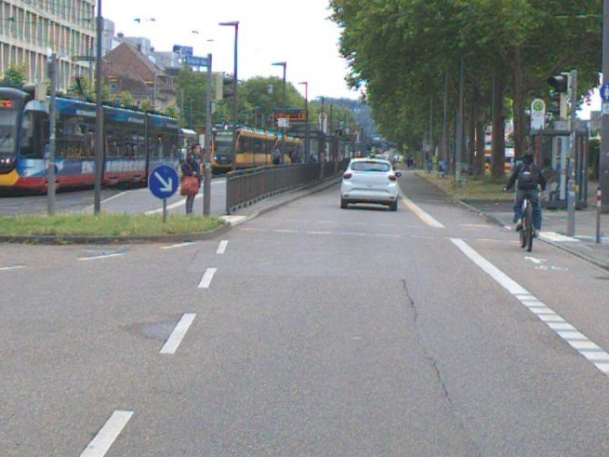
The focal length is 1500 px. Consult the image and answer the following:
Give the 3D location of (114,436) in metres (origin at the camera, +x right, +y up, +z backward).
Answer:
(-1.07, -1.12, -8.60)

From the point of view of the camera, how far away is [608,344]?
1393 cm

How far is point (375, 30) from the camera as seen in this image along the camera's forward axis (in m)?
63.7

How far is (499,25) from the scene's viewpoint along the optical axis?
191ft

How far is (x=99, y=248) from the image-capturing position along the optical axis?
2470 centimetres

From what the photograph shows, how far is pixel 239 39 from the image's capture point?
128 ft

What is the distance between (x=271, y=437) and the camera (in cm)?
867

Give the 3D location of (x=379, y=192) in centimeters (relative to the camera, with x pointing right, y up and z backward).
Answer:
(226, 104, -4477)

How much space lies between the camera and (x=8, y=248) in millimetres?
24214

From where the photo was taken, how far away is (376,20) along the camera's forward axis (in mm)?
62602

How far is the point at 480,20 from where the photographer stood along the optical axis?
5885cm

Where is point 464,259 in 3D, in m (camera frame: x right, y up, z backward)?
(2.66, -0.49, -24.91)

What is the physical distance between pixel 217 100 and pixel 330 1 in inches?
1588
